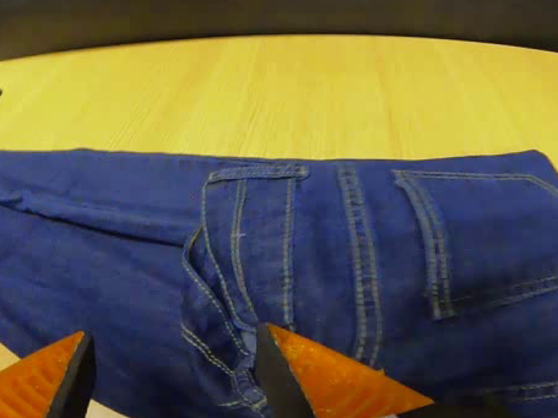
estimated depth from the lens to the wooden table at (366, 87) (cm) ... 38.4
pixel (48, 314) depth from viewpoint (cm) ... 20.4
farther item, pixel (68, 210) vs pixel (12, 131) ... pixel (12, 131)
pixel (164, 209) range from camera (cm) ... 25.0
